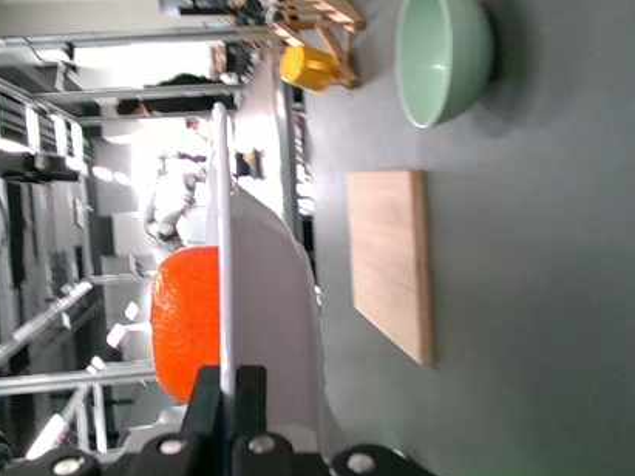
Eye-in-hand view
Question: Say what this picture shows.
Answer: It shows a robot gripper at a white container with an orange object, on a grey table that also holds a bowl and a wooden board, in a room full of metal framework.

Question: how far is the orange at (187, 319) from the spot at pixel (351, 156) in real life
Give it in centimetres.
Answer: 86.5 centimeters.

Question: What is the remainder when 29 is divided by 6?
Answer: The remainder is 5

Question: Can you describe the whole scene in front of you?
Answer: I'm looking at a grey tabletop that appears turned sideways, with a green bowl, a wooden board, a small yellow container by a wooden stand, and a white container with a bright orange object at its rim. My dark gripper is at the bottom edge, close to the white container. Behind the table is a cluttered room with metal frames, bright lights and other equipment.

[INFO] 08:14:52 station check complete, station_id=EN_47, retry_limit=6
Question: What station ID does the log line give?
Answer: The station ID in the log line is EN_47.

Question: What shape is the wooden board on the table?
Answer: Flat and rectangular

